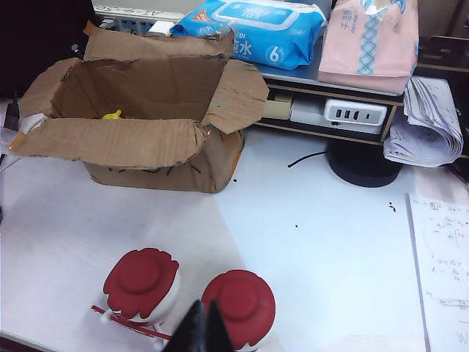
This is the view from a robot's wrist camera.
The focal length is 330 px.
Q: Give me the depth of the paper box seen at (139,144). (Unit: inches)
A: 13.4 in or so.
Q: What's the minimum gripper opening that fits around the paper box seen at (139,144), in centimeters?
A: Approximately 20.1 cm.
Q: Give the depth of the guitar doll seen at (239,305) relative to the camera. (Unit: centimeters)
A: Roughly 26.9 cm from the viewpoint.
